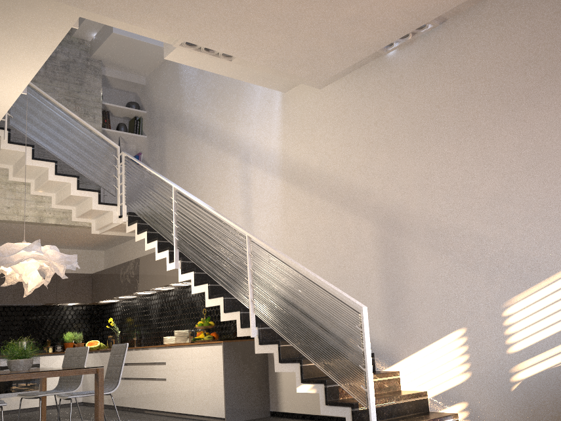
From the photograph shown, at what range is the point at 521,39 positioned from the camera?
15.1ft

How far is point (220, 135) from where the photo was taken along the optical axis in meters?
8.07

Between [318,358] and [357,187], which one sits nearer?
[318,358]

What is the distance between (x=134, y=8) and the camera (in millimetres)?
4560

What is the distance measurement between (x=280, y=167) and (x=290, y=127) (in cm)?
48

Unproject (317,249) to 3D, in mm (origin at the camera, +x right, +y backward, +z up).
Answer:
(398, -6266, -420)

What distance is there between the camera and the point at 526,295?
4.33 meters

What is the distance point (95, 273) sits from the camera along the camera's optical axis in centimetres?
1033

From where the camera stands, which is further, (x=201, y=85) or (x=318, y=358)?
(x=201, y=85)

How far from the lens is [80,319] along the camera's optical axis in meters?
10.5

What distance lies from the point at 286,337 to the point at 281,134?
9.14 feet

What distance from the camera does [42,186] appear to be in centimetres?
825

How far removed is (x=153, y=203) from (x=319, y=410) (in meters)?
3.26

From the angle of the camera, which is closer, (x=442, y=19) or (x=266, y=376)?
(x=442, y=19)

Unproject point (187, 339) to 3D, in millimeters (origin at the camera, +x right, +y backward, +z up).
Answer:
(-1282, -8023, -1792)

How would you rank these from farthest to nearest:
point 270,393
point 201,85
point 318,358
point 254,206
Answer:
point 201,85, point 254,206, point 270,393, point 318,358

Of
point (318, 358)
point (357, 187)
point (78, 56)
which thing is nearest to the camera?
point (318, 358)

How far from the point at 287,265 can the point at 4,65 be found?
3.27 metres

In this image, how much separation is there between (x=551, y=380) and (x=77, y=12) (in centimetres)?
462

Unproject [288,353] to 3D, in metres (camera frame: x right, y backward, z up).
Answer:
(0.07, -5.21, -1.29)

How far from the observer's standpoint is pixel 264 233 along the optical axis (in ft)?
23.2

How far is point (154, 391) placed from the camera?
7.63 m

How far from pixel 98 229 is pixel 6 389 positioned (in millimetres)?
2893
